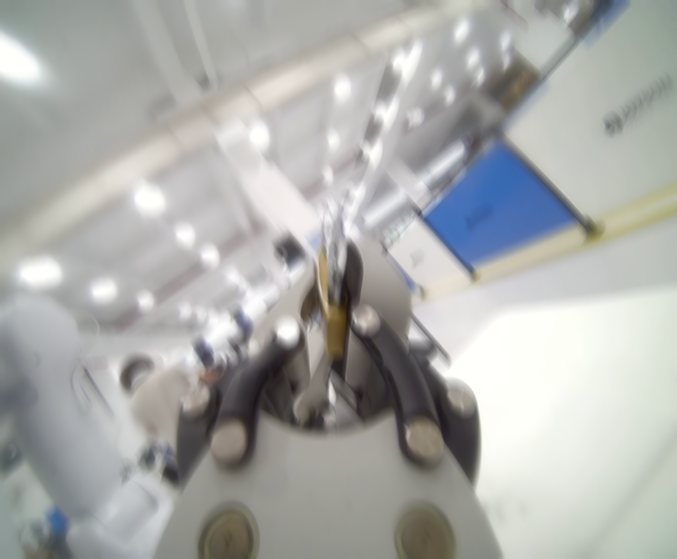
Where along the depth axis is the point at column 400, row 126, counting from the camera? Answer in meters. 4.23 m
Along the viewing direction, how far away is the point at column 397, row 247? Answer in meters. 3.99 m
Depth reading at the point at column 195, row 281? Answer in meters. 4.65 m
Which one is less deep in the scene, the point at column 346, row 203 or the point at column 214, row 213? the point at column 214, row 213
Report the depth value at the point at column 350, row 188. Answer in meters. 5.52 m
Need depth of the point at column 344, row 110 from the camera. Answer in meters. 3.61 m
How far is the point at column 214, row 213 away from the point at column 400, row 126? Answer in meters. 3.32 m
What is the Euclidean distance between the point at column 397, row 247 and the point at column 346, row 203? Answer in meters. 2.22 m
